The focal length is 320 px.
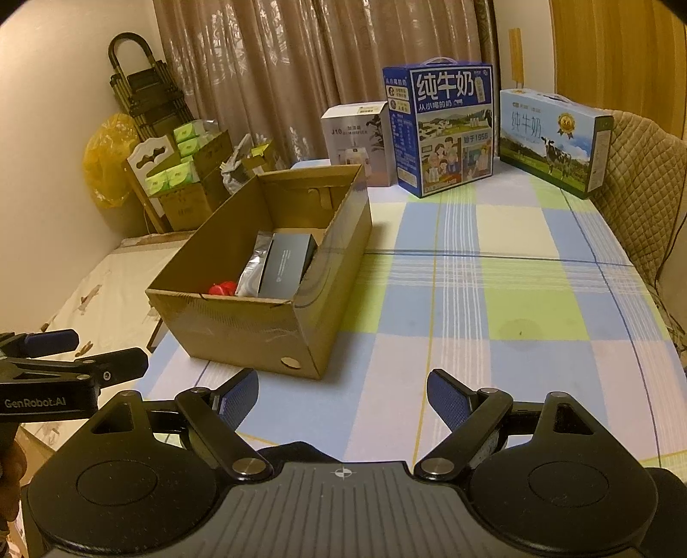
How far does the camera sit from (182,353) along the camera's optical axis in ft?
1.419

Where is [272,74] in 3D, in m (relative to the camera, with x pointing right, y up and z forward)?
(-0.395, 1.224, 1.433)

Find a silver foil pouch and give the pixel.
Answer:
(253, 266)

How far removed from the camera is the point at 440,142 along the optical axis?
1.891 feet

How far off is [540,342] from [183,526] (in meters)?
0.413

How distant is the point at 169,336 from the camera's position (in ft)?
1.522

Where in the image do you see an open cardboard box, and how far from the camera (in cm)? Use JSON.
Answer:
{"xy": [258, 326], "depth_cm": 31.8}

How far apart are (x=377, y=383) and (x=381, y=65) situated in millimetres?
1585

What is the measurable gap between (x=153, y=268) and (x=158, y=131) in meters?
0.966

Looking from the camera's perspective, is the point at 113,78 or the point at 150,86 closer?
the point at 113,78

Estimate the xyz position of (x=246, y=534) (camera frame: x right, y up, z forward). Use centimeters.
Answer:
(-1.5, -3.7, 3.8)

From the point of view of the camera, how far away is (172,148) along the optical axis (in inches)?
56.03

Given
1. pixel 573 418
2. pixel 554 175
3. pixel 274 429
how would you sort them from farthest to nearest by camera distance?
pixel 554 175 > pixel 274 429 > pixel 573 418

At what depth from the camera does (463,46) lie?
3.575ft

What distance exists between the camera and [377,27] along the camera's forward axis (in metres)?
1.150

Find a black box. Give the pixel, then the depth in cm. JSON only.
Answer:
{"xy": [288, 264], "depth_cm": 31.3}

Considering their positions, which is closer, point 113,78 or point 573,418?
point 573,418

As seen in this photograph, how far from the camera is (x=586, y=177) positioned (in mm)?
520

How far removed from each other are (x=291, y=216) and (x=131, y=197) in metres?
1.336

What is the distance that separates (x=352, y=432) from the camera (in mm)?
316
